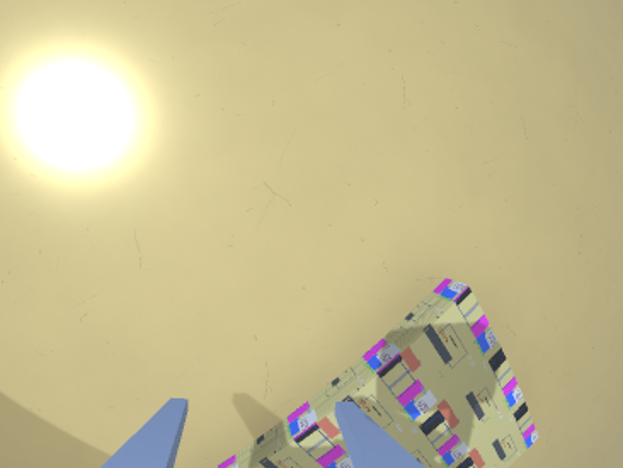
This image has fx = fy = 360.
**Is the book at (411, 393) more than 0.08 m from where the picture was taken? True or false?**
True

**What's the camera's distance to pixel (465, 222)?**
0.198 m

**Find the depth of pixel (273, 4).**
0.170 m

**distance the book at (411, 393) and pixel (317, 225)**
0.100 m

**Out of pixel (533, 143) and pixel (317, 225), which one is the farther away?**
Pixel (533, 143)

